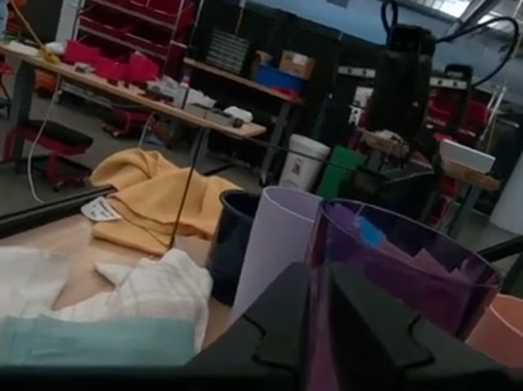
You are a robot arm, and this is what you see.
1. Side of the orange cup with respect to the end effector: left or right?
right
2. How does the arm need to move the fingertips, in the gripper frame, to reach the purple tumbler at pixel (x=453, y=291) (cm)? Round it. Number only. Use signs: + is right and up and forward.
[+6, -4, +6]
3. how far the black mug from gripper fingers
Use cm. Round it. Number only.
32
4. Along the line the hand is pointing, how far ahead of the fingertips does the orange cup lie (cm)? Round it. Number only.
9
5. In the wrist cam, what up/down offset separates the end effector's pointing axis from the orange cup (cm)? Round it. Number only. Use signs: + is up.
-8
